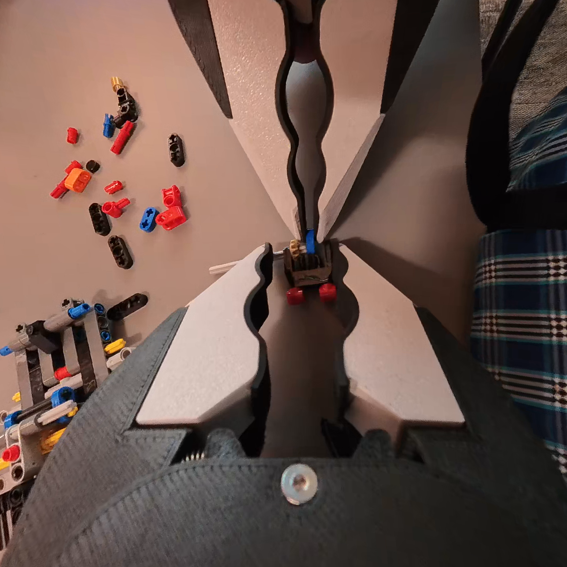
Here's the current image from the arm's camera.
From the small black lego assembly at <306, 271>, how far is the tan gear at <294, 246> in inches?
=> 0.6 in.
Please tell me the depth of the table at <216, 162> as seen from the camera. (Unit: inches)
=> 7.3 in.
From where this photo was taken, how far away is the small black lego assembly at <306, 271> in inches?
=> 5.7 in.
hey which is further back, point <307, 113> or point <391, 260>
=> Point <307, 113>.
Quick one: depth of the tan gear at <294, 246> in inches?
=> 5.9 in.
Tell me the distance from the viewpoint to point <213, 48>. (Unit: inches)
=> 4.1 in.
How much distance separates the camera from point <268, 62> in inches?
=> 4.1 in.
Less than 2.4 in from the camera: is that where point <429, 225> is?
=> No.
